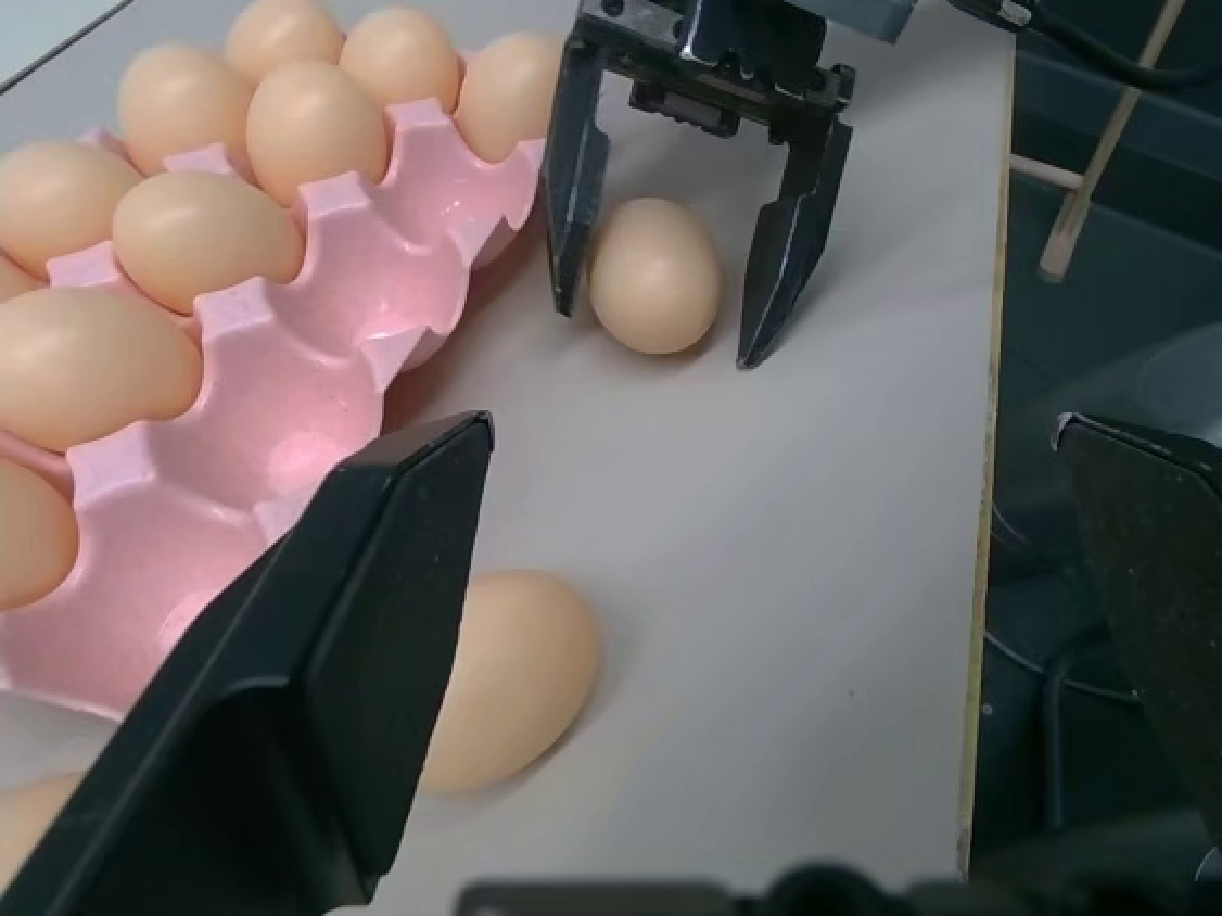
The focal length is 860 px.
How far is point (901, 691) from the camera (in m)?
0.190
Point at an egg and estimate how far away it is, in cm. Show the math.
Position in the image: (528, 656)
Endpoints: (495, 783), (547, 574)
Apparent span = √((547 - 495)² + (783 - 574)²) = 215 px
True span ≈ 4.1 cm
Depth = focal length · true span / apparent span = 860 · 4.1 / 215 = 16.4 cm
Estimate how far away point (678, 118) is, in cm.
25.5
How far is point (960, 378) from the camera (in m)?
0.246
